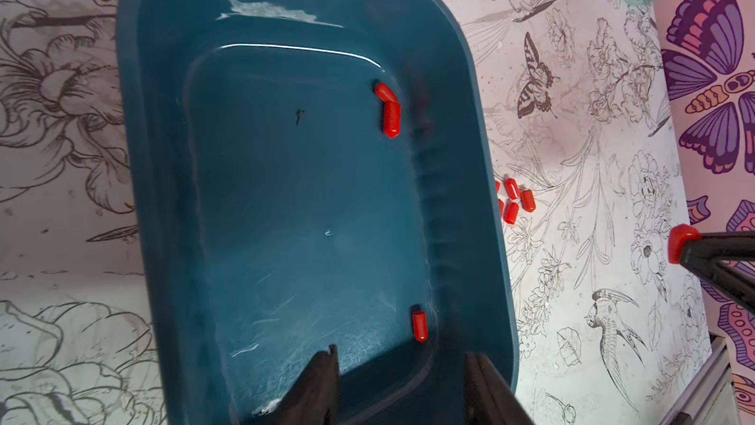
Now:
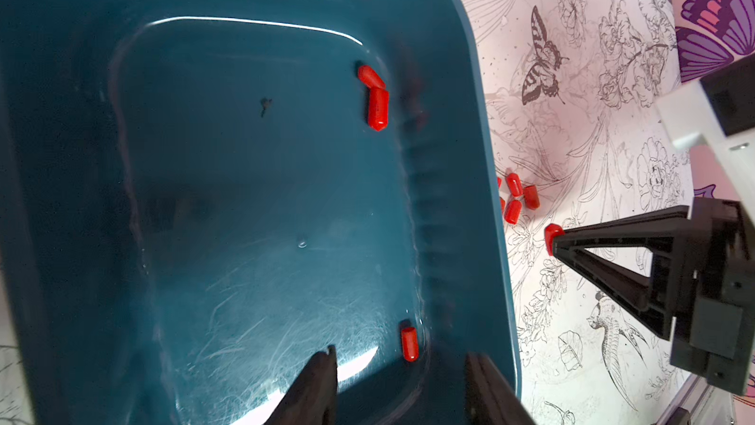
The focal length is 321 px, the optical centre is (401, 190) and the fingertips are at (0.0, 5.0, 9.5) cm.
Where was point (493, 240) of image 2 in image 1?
[493, 239]
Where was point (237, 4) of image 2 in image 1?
[281, 33]
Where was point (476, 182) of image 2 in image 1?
[476, 185]
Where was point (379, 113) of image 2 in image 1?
[392, 123]
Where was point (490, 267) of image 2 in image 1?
[491, 263]
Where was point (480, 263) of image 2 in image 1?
[481, 258]
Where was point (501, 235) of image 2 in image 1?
[500, 234]
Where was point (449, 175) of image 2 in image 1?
[453, 177]
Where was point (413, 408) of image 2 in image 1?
[425, 381]
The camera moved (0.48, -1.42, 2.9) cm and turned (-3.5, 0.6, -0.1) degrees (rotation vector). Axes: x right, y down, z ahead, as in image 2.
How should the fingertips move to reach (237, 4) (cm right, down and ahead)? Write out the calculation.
In image 1: (281, 33)
Lens distortion: small
With the camera's turn undone = (281, 33) rotated by (3.5, -0.6, 0.1) degrees = (273, 7)
Disparity in x = 273 − 237 = 36 px
Pixels from centre = 273 − 401 = -128 px
Depth = (focal length × move right − pixels from centre × move ahead) / disparity = (321 × 0.48 − (-128) × 2.9) / 36 = (154.08 − (-371.2)) / 36 = 525.28 / 36 = 14.6 cm
Right of the camera ≈ -7.5 cm
Down from the camera ≈ -8.0 cm
From the fingertips = (right, down, depth) − fingertips = (-7.5, -8.0, 14.6) − (0.0, 5.0, 9.5) = (-7.5, -13.0, 5.1) cm
If I closed now, would that point be between the fingertips? no
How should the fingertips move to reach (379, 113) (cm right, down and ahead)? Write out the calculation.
In image 1: (392, 123)
Lens distortion: small
With the camera's turn undone = (392, 123) rotated by (3.5, -0.6, 0.1) degrees = (389, 102)
Disparity in y = 102 − 113 = -11 px
Pixels from centre = 102 − 190 = -88 px
Depth = (focal length × move down − pixels from centre × move ahead) / disparity = (321 × (-1.42) − (-88) × 2.9) / (-11) = (-455.82 − (-255.2)) / (-11) = -200.62 / (-11) = 18.2 cm
Right of the camera ≈ -1.3 cm
Down from the camera ≈ -4.1 cm
From the fingertips = (right, down, depth) − fingertips = (-1.3, -4.1, 18.2) − (0.0, 5.0, 9.5) = (-1.3, -9.1, 8.7) cm
If I closed now, would that point be between the fingertips? no
